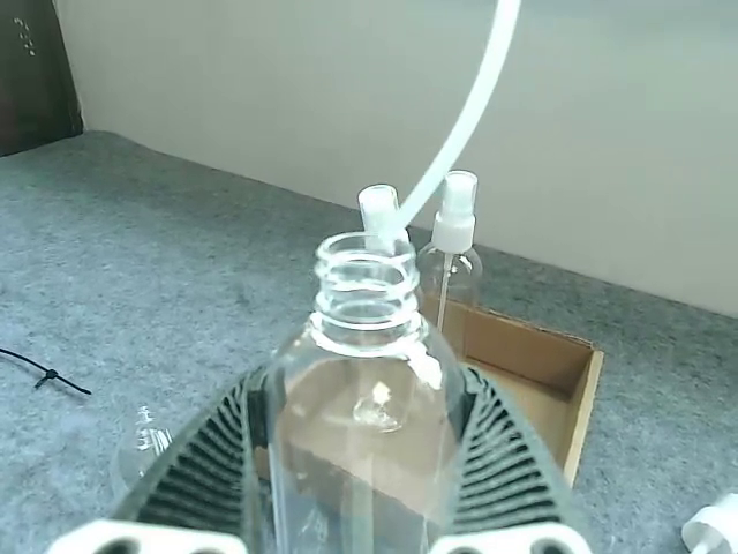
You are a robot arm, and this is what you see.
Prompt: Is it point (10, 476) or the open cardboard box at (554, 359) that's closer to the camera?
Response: point (10, 476)

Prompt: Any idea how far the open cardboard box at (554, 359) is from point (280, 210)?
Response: 0.327 m

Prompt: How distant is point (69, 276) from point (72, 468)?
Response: 0.198 m

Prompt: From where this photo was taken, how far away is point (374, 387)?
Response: 0.106 m

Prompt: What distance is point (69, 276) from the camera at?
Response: 0.420 m

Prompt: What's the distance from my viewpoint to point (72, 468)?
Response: 0.275 m

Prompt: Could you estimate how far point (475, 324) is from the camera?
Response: 0.346 m

